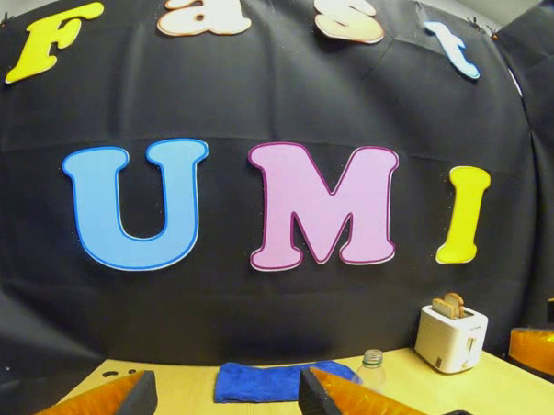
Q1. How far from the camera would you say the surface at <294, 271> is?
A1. 0.653 m

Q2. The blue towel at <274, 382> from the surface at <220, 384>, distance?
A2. 0.130 m

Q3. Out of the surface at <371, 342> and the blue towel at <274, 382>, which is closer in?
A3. the blue towel at <274, 382>

